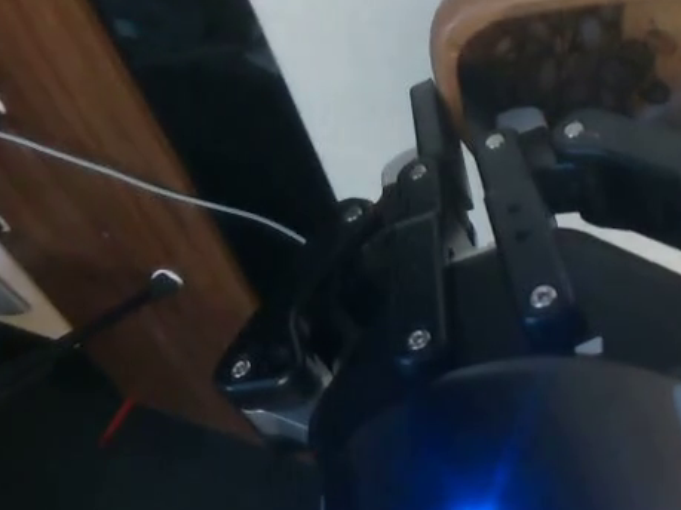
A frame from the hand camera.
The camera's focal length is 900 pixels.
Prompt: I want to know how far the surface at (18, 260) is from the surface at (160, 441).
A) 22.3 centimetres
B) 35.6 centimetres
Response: B

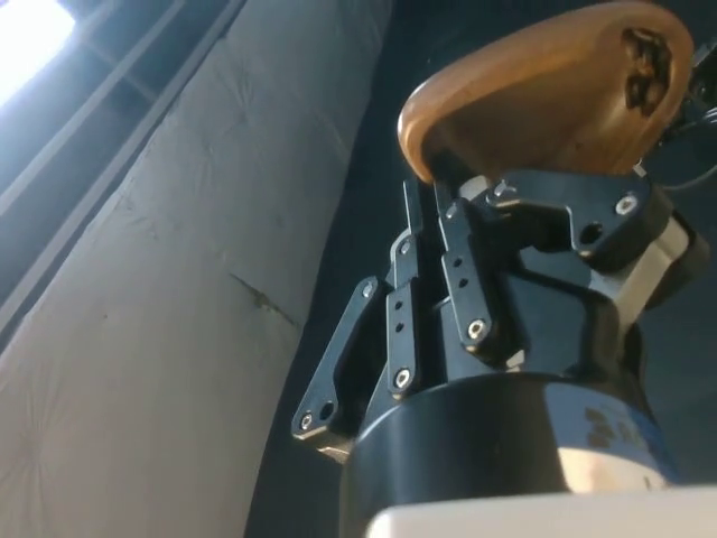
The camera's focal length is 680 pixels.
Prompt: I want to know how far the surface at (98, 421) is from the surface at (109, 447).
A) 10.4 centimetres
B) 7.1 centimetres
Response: B

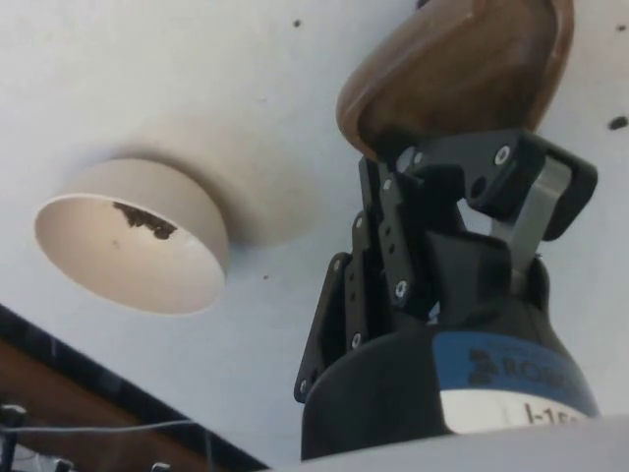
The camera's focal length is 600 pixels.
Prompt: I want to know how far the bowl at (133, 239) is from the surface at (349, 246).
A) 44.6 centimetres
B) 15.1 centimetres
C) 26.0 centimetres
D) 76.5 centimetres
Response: B

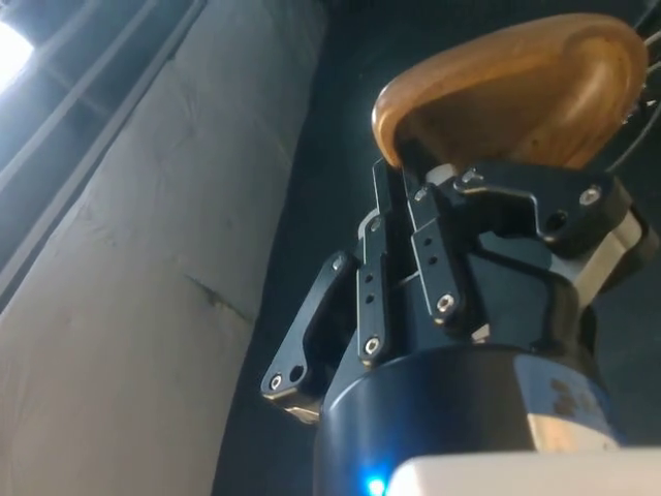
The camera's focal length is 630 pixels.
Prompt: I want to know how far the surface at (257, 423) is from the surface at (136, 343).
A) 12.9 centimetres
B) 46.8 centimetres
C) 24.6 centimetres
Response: B

